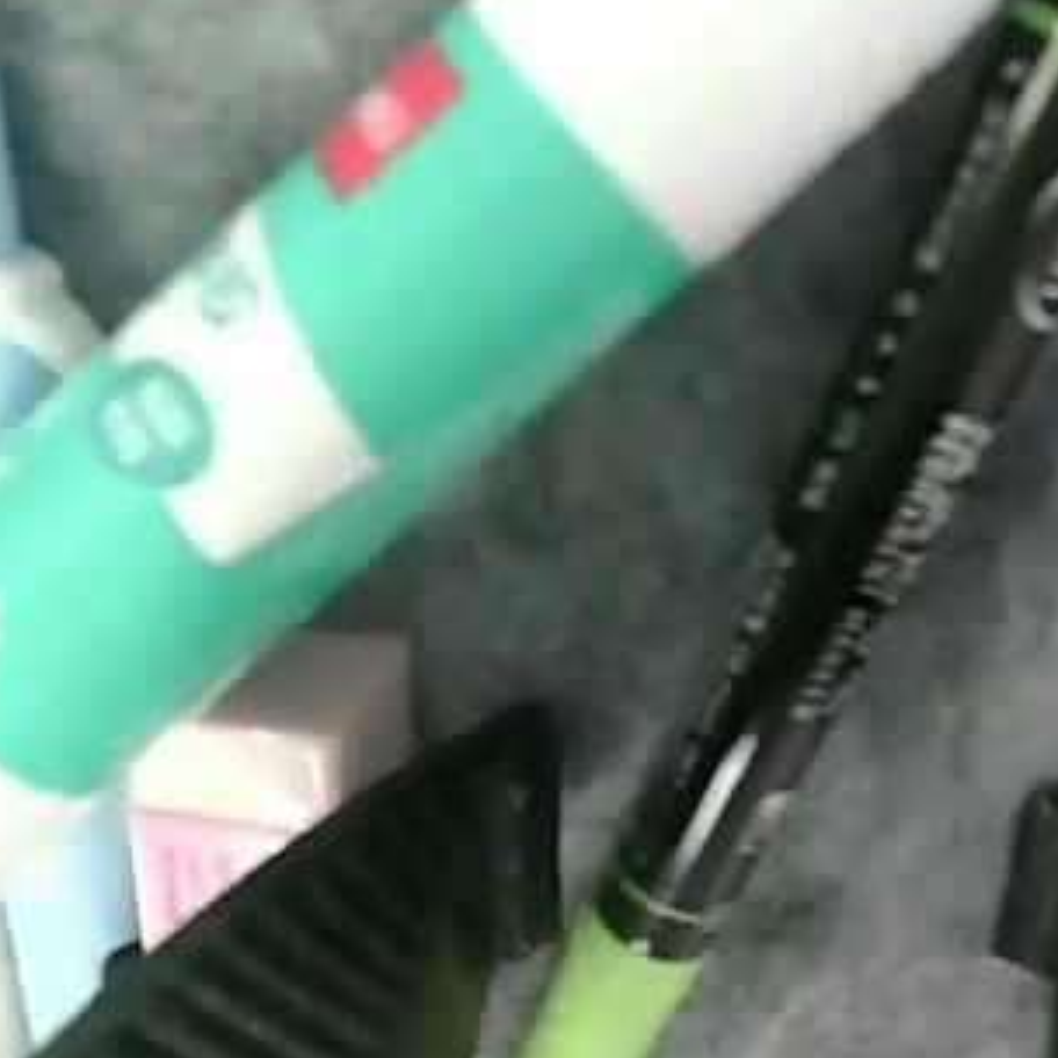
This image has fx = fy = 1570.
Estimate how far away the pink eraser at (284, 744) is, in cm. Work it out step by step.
Real span: about 2.5 cm
Edges: (132, 858), (406, 655)
Span in pixels = sqrt((406 - 132)^2 + (858 - 655)^2) = 341 px
Depth = focal length * real span / span in pixels = 1570 * 2.5 / 341 = 11.5 cm
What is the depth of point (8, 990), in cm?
12.6
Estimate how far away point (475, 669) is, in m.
0.120
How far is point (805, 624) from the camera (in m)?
0.108
